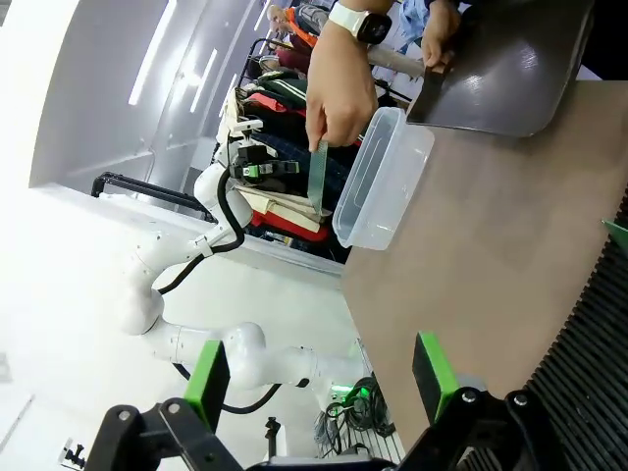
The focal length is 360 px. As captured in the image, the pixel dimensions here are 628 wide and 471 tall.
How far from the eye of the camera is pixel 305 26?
2.789 meters

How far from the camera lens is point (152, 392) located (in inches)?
85.18

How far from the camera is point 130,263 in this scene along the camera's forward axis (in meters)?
0.838

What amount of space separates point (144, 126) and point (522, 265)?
3894 mm

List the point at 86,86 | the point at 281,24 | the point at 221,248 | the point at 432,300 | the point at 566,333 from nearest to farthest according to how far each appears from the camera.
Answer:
the point at 566,333
the point at 432,300
the point at 221,248
the point at 86,86
the point at 281,24

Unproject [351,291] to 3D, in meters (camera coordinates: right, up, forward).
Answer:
(0.098, -0.131, 0.934)

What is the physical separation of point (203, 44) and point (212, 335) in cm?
448.1

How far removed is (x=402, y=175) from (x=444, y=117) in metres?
0.171

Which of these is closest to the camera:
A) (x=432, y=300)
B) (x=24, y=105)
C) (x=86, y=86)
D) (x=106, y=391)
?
(x=432, y=300)

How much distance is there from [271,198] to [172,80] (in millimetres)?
2768

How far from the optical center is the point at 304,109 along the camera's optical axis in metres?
1.770

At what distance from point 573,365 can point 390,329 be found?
433mm

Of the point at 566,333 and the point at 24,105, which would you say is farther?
the point at 24,105

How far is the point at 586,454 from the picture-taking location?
0.192 m

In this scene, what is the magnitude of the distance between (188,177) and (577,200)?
21.026ft

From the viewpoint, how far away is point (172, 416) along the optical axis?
0.088 m

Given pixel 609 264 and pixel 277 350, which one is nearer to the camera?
pixel 609 264

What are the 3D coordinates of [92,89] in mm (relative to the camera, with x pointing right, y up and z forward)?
(-1602, 1103, 2026)

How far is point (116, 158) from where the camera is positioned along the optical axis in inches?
115.85

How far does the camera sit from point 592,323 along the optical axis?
0.245 meters

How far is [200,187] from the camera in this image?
2.782 ft

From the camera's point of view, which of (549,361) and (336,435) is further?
(336,435)

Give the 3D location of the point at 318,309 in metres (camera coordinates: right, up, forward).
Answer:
(0.021, -0.398, 2.081)
